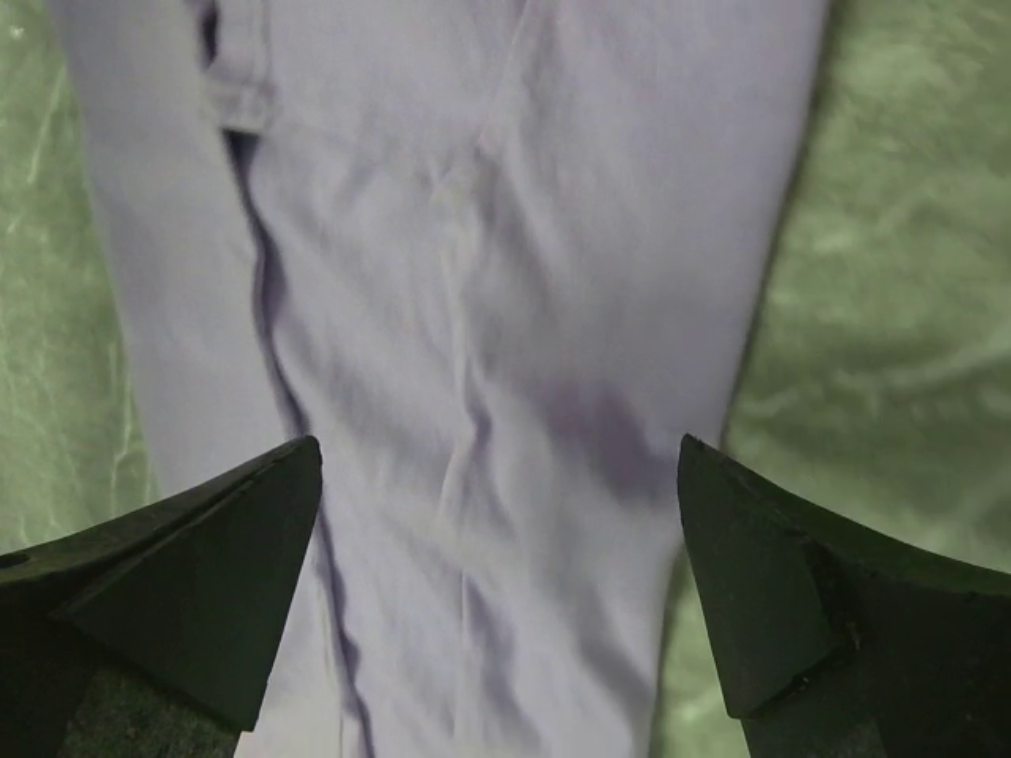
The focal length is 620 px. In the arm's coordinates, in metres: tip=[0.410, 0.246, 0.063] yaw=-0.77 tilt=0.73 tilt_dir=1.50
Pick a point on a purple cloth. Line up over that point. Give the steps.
Purple cloth: pixel (476, 264)
Spot straight below the gripper: (572, 398)
Error right in the image ≈ -0.032 m
Error up in the image ≈ 0.037 m
Image right, in the arm's axes = (cos(yaw), sin(yaw)) = (cos(-0.77), sin(-0.77)) = (0.718, -0.696)
Image up, in the arm's axes = (-sin(yaw), cos(yaw)) = (0.696, 0.718)
Move = error right × image right + error up × image up = -0.032 × (0.718, -0.696) + 0.037 × (0.696, 0.718) = (0.003, 0.049) m
Goal = tip + move = (0.410, 0.246) + (0.003, 0.049) = (0.413, 0.295) m
Distance to move = √(0.003² + 0.049²) = 0.049 m
Lined up before moving (within 0.02 m)? 0.049 ≥ 0.02, so no
